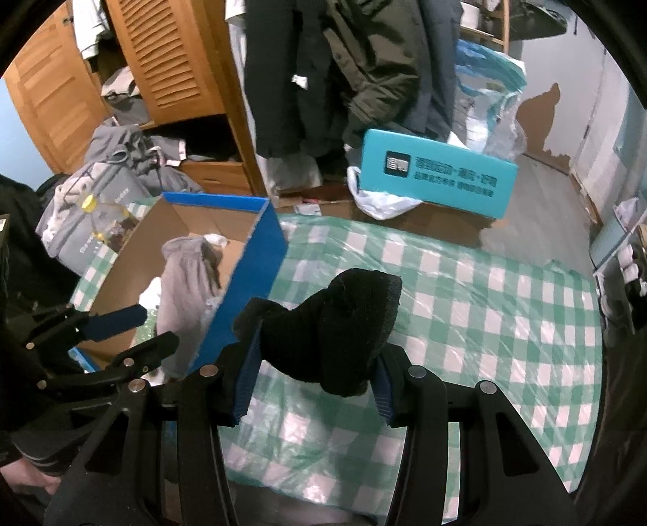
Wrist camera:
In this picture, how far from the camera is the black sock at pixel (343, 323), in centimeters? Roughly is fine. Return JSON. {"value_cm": 9}
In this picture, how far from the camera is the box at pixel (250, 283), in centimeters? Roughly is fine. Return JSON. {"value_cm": 29}
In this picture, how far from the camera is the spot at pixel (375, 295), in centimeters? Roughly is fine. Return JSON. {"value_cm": 9}
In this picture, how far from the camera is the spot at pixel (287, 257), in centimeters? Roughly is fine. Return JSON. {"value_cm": 38}
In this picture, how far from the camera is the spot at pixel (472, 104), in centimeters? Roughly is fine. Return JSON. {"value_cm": 35}
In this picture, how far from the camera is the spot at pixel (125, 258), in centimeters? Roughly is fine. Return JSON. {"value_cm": 31}
